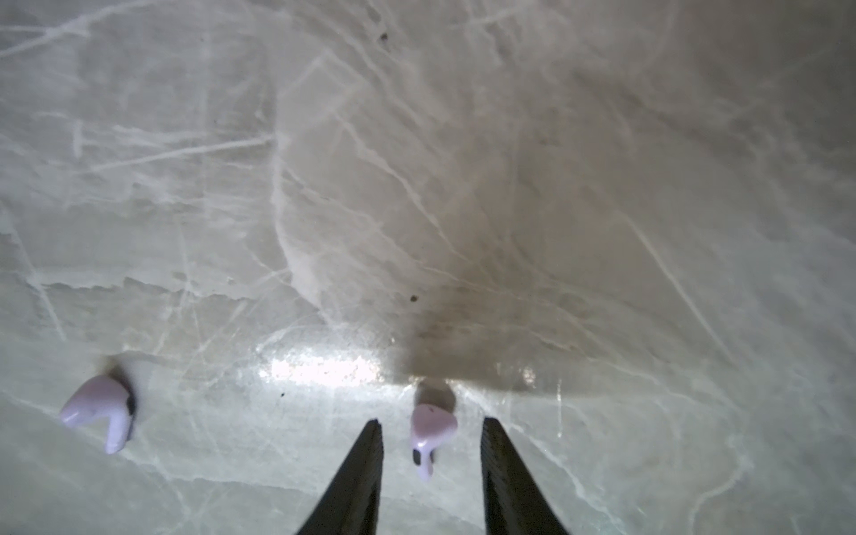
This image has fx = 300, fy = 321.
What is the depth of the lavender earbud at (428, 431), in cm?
11.1
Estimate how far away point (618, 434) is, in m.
0.11
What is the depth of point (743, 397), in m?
0.11
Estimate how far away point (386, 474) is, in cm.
12.2
